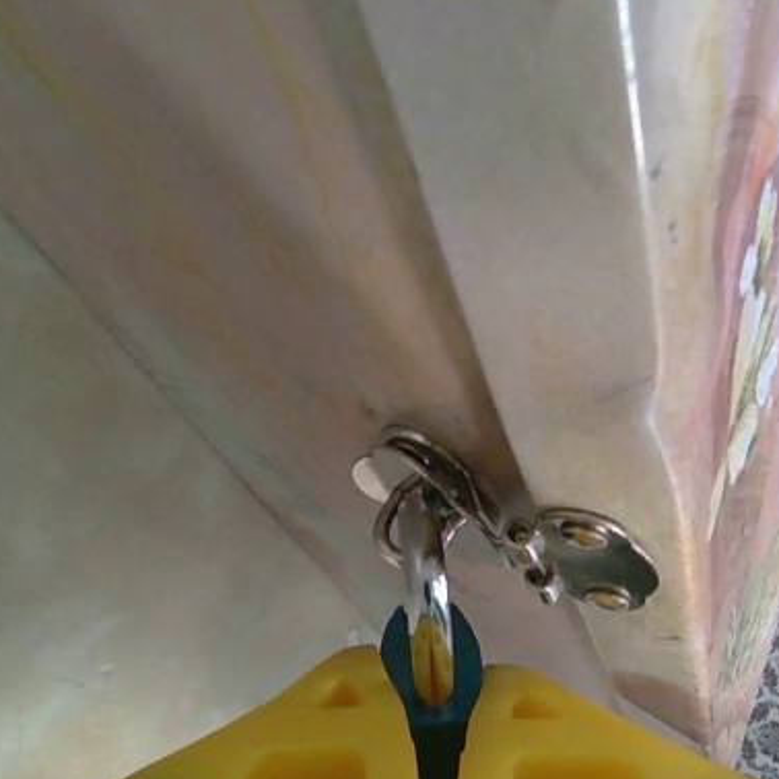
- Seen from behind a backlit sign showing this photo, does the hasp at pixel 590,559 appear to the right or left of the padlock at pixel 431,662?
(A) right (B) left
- (B) left
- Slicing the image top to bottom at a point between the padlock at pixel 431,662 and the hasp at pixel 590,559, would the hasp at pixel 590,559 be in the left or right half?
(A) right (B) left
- (A) right
